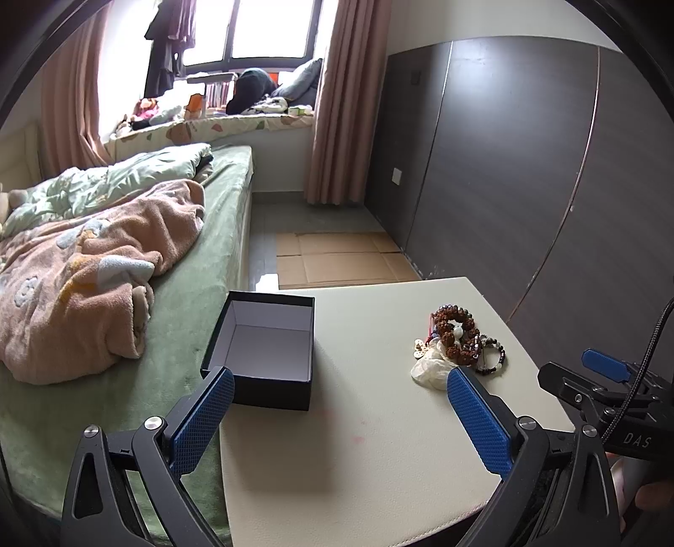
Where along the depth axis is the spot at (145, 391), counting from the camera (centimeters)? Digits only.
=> 22.3
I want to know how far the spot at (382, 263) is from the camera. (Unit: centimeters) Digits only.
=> 131.1
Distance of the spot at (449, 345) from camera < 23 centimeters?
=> no
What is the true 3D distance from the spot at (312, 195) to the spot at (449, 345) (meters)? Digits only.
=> 1.542
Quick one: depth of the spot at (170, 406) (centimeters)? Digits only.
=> 21.9
